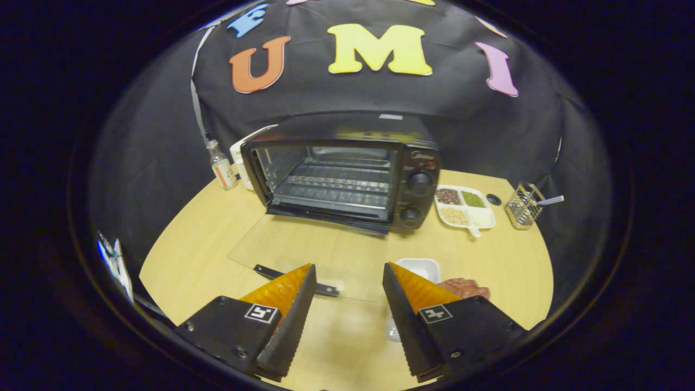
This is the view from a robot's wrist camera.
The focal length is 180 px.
If I drew a straight line from the toaster oven at pixel [347, 174] to point [402, 317], how long would it be?
1. 71 cm 2. 127 cm 3. 39 cm 4. 22 cm
3. 39 cm
does point [402, 317] sit closer to the lens than the toaster oven at pixel [347, 174] does
1. Yes 2. No
1. Yes
please estimate depth for point [414, 281]
1. 10 cm 2. 18 cm 3. 32 cm
1. 10 cm
What distance separates point [216, 258] from the camera?
1. 9 cm 2. 27 cm 3. 16 cm 4. 47 cm
2. 27 cm
